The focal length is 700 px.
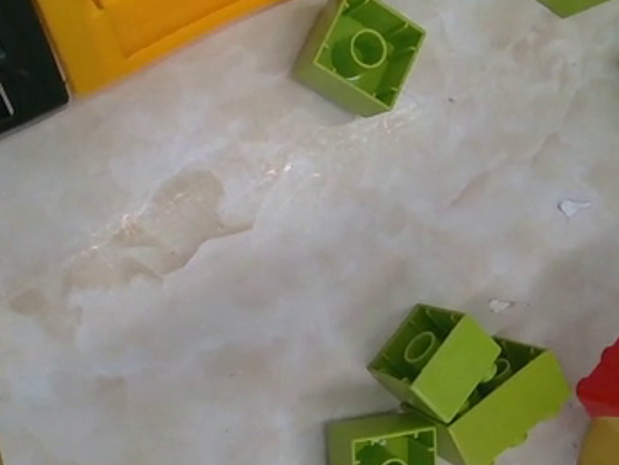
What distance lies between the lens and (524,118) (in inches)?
11.03

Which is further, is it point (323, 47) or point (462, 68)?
point (462, 68)

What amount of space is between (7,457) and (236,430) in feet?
0.24

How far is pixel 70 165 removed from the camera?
217mm

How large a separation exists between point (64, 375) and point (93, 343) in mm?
13

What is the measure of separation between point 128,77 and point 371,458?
0.491ft

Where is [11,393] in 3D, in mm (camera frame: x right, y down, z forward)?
(-91, 49, 212)

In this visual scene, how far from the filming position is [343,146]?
25.1 centimetres

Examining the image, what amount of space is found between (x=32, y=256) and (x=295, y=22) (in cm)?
11.9

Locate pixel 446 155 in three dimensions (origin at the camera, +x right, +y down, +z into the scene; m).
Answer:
(0.052, -0.030, 0.267)

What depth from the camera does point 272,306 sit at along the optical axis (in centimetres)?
24.2

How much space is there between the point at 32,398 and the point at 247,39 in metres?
0.14

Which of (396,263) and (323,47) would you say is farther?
(396,263)

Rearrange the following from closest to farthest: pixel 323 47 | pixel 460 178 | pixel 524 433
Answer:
pixel 323 47 < pixel 524 433 < pixel 460 178

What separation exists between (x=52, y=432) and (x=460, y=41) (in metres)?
0.20

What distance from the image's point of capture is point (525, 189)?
0.28m

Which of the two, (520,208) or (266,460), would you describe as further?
(520,208)

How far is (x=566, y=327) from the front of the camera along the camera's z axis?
0.29 metres

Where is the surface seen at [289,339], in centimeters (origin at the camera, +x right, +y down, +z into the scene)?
(-0.7, 3.7, 24.5)

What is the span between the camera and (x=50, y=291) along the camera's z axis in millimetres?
215

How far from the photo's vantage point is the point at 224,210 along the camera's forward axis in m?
0.24

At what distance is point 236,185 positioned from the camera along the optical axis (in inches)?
9.34

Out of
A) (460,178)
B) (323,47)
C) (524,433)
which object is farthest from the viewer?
(460,178)
